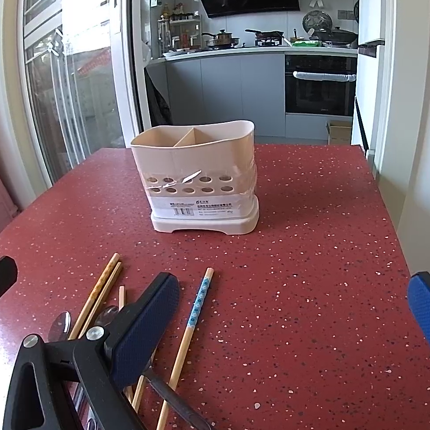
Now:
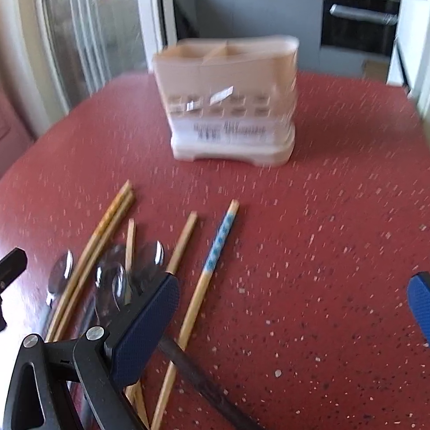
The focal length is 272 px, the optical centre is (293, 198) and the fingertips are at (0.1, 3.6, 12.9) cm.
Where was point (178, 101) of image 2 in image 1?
[156, 182]
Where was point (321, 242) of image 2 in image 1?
[286, 296]
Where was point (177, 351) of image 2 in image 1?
[168, 391]
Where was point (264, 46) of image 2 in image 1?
[225, 130]
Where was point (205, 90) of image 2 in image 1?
[178, 173]
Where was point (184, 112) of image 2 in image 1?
[161, 190]
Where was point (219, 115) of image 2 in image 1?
[191, 193]
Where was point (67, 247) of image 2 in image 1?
[64, 308]
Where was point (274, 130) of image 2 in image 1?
[239, 205]
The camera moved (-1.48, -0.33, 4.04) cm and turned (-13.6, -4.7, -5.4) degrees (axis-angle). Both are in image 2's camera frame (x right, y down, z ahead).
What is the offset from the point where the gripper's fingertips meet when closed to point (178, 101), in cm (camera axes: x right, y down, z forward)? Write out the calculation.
Same point in image 1: (156, 182)
Lens distortion: too large to triangulate
Depth by eye ≈ 25.1 cm
Right of the camera ≈ -11.9 cm
Down from the camera ≈ -10.1 cm
Offset = (right, down, depth) − fingertips = (-11.9, -10.1, 25.1) − (0.1, 3.6, 12.9) = (-12.0, -13.7, 12.2) cm
Between the fingers? no
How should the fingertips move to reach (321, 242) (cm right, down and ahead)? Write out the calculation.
Same point in image 1: (286, 296)
Lens distortion: small
With the camera's turn undone = (286, 296) rotated by (13.6, 4.7, 5.4) degrees = (302, 228)
Shift in x = 302 − 321 = -19 px
Pixels from centre = 302 − 293 = 9 px
Depth = (focal length × move right − pixels from centre × move ahead) / shift = (272 × (-1.48) − 9 × 4.04) / (-19) = (-402.56 − 36.36) / (-19) = -438.92 / (-19) = 23.1 cm
Right of the camera = (x − centre x) × depth / focal length = (321 − 293) × 23.1 / 272 = 2.4 cm
Down from the camera = (y − centre y) × depth / focal length = (242 − 198) × 23.1 / 272 = 3.7 cm
Offset = (right, down, depth) − fingertips = (2.4, 3.7, 23.1) − (0.1, 3.6, 12.9) = (2.3, 0.1, 10.2) cm
Between the fingers? no
